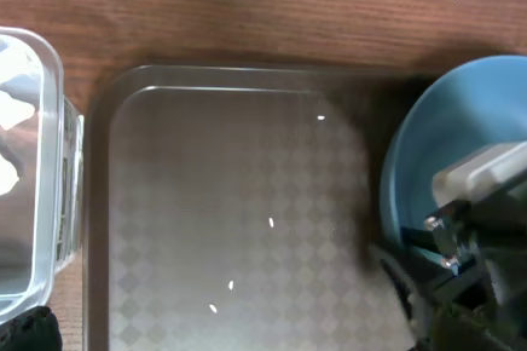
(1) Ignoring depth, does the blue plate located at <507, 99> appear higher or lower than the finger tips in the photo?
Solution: higher
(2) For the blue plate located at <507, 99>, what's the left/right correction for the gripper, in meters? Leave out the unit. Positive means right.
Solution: +0.204
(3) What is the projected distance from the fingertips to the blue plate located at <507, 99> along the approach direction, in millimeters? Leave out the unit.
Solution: 228
